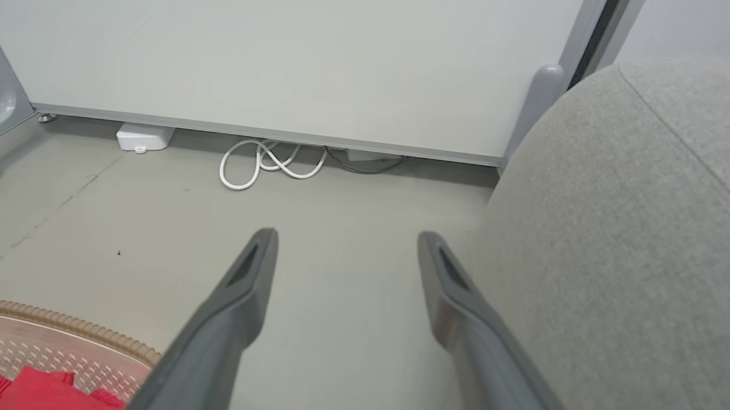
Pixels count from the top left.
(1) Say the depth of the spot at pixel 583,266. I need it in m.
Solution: Its depth is about 0.185 m.
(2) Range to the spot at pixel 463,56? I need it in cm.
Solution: About 53.5 cm from the camera.
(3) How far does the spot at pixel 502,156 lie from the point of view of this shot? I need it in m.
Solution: I'd estimate 0.634 m.
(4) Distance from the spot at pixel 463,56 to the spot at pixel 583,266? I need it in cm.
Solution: About 43.1 cm apart.
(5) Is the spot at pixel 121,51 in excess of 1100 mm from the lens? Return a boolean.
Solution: False
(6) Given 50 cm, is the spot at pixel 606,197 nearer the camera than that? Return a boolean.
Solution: True
